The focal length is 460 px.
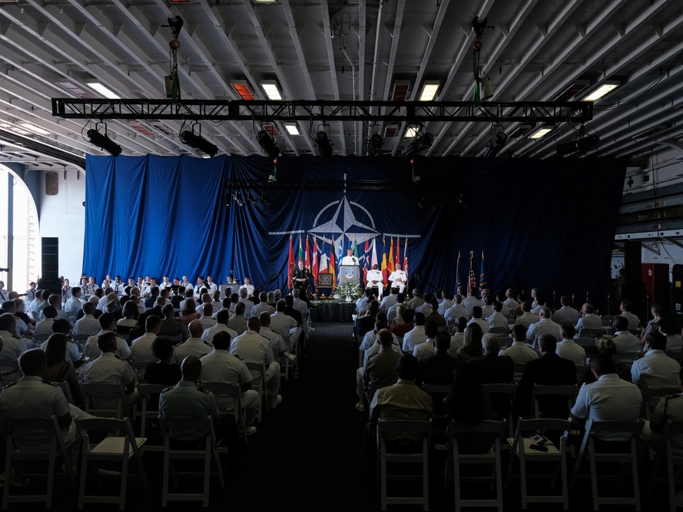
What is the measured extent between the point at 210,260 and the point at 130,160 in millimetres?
4770

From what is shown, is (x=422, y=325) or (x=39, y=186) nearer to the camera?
(x=422, y=325)

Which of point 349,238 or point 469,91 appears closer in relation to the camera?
point 469,91

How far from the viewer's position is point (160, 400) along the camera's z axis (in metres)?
4.05

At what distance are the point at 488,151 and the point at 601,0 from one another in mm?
6683

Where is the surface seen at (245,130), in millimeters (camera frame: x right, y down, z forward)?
(-2915, -3829, 14098)

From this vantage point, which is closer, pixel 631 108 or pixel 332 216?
pixel 631 108

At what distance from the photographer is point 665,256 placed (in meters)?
17.0

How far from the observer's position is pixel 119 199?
17291 mm

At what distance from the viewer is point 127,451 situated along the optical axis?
3877mm

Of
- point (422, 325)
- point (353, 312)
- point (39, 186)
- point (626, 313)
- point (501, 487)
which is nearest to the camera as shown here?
point (501, 487)

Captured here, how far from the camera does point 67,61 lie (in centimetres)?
923

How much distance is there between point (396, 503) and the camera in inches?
150

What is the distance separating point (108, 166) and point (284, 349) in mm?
13089

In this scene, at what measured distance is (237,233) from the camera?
1707 centimetres

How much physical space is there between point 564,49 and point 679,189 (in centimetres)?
830

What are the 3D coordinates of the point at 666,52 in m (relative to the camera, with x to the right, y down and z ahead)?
(5.98, -3.75, 8.43)

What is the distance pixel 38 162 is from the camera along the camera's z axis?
18896 millimetres

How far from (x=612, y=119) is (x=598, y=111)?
903 mm

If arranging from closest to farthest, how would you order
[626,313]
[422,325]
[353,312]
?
[422,325], [626,313], [353,312]

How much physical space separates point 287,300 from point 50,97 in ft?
24.6

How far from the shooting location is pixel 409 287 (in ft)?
55.5

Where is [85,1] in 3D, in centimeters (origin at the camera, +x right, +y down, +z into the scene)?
(-380, -378, 693)
